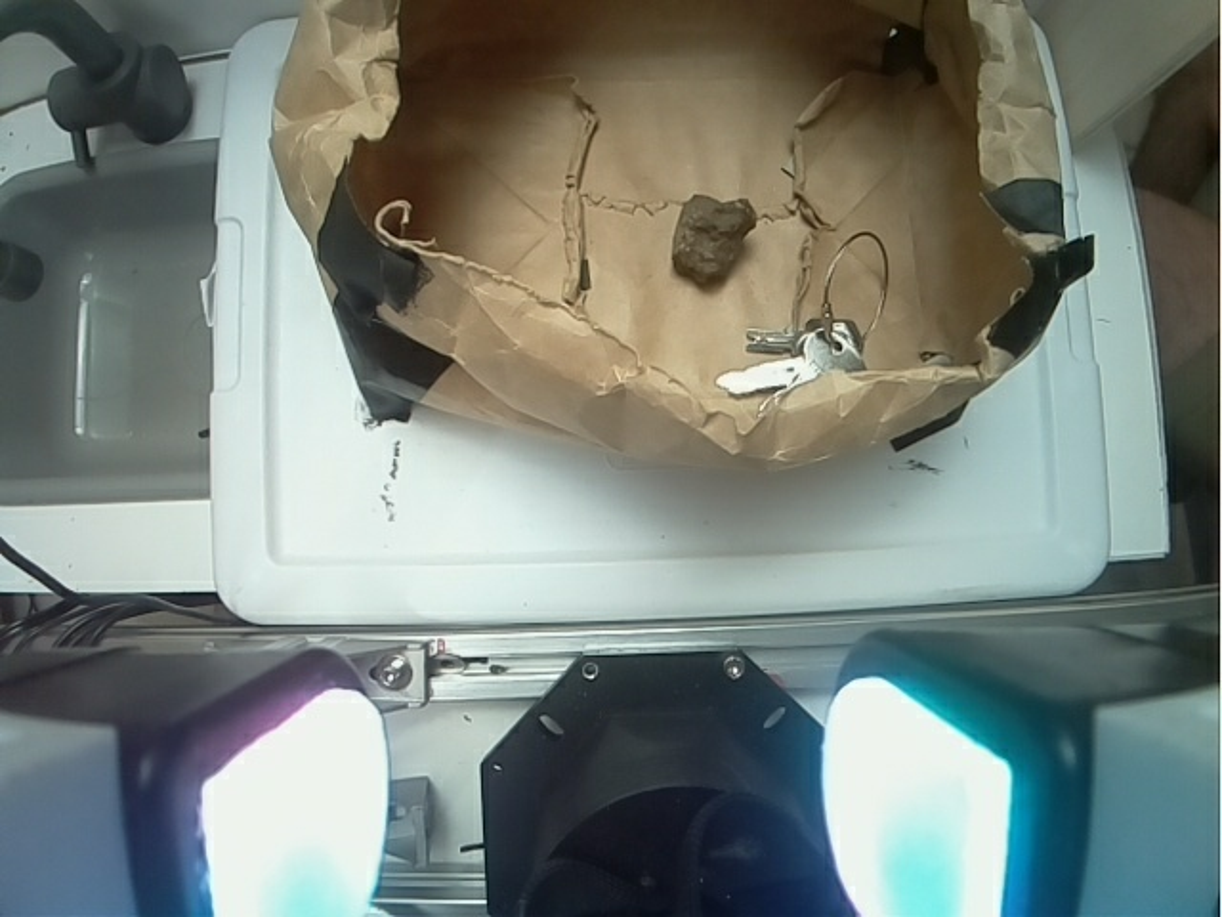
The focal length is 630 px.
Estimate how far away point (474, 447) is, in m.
0.288
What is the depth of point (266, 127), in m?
0.299
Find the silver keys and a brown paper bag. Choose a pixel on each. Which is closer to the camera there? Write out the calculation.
Silver keys: pixel (800, 362), depth: about 28.2 cm
Brown paper bag: pixel (575, 392), depth: about 17.1 cm
Depths: 17.1 < 28.2
Closer to the camera: brown paper bag
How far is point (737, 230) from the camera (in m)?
0.266
